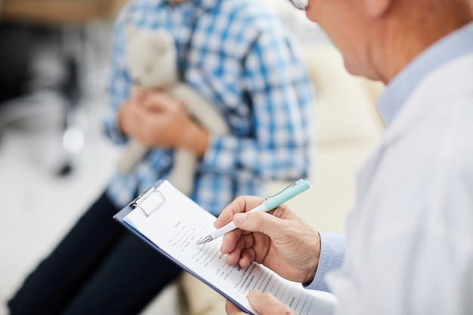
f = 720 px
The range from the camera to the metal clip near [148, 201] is 84.6 centimetres.
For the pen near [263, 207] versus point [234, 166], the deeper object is point [234, 166].
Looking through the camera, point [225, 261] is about 84.6 centimetres away.
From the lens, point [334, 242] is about 87.2 centimetres away.
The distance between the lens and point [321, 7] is 76.0 centimetres.
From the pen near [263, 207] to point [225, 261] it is 7.8 centimetres.
